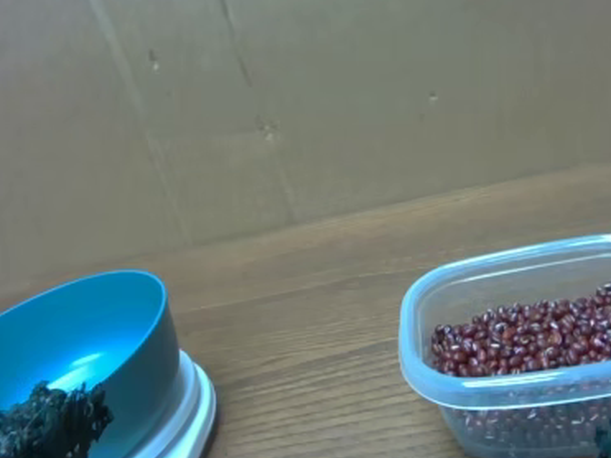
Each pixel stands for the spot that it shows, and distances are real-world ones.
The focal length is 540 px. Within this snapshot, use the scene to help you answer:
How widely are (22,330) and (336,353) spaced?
0.759 ft

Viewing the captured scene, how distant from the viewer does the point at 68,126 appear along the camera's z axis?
662mm

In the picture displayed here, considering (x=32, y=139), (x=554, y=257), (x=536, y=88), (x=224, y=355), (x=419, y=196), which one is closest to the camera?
(x=554, y=257)

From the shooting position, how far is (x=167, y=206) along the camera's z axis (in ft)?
2.250

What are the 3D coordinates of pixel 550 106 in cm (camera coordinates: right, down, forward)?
(26.4, -13.2, 54.9)

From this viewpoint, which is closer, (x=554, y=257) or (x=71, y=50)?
(x=554, y=257)

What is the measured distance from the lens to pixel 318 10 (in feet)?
1.817

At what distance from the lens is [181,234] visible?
699 millimetres

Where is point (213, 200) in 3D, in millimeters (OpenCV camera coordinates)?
(-111, -36, 670)

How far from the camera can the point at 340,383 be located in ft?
1.256

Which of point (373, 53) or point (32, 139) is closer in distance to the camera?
point (373, 53)

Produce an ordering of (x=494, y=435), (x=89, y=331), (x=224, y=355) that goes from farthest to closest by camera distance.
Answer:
(x=224, y=355)
(x=89, y=331)
(x=494, y=435)

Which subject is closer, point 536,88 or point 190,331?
point 190,331

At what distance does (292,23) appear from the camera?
565 millimetres

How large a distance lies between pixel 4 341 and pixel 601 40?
59.3cm

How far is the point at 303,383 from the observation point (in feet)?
1.297

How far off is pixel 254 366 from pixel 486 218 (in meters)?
0.272

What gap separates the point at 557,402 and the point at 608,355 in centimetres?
6.0

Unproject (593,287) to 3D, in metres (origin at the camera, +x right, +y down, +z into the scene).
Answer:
(0.180, 0.037, 0.317)

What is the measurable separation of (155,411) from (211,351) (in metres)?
0.139

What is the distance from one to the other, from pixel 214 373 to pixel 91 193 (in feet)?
1.179

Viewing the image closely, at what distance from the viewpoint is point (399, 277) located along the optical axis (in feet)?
1.578

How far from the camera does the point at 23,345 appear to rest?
1.343ft
